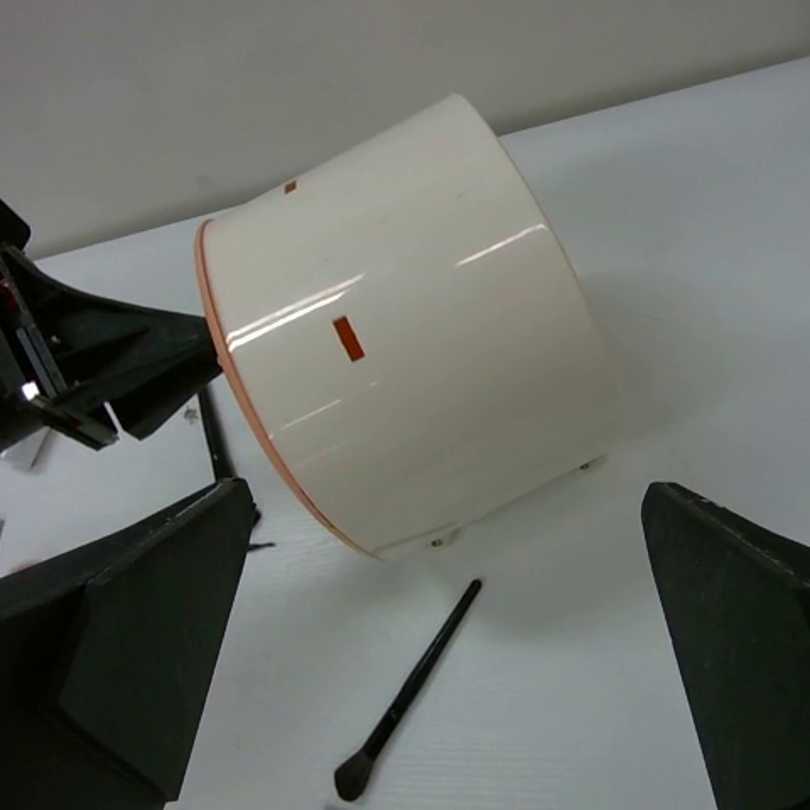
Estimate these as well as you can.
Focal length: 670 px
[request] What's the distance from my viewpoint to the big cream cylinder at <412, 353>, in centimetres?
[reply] About 30.9 centimetres.
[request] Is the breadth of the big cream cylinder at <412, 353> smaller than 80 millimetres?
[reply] No.
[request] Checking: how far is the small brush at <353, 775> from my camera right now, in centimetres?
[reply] 45.1 centimetres.
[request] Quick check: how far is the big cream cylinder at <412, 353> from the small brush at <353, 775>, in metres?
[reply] I'd say 0.315 metres.
